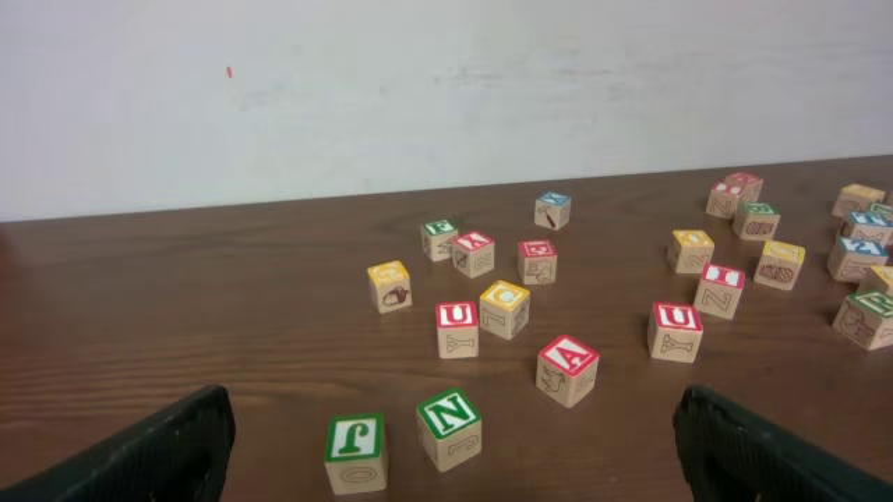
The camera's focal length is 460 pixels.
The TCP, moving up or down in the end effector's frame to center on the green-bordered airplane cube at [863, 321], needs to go 5 inches down.
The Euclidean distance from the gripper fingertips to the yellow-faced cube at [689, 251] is 15 inches.
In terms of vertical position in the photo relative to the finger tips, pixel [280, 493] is further down.
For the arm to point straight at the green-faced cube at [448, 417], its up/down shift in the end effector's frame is 5 inches down.
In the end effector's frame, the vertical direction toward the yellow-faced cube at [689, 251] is down.
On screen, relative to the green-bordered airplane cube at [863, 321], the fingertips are lower.
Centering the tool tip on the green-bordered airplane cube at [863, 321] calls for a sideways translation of 12 inches right.
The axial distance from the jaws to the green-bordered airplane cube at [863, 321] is 8 inches.
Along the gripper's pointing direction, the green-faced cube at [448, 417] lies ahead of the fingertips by 5 inches.
